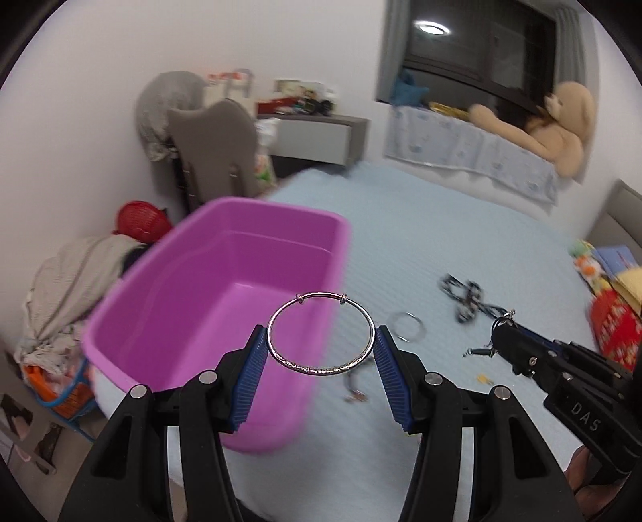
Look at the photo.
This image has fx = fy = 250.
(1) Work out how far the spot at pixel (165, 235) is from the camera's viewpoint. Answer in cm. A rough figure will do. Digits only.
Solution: 90
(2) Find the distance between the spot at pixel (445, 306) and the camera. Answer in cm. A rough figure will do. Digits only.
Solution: 51
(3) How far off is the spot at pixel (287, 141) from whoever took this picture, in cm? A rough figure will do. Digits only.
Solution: 101
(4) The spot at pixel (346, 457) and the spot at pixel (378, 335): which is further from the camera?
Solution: spot at pixel (346, 457)
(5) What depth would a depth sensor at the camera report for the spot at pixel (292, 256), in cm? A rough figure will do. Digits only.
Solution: 45
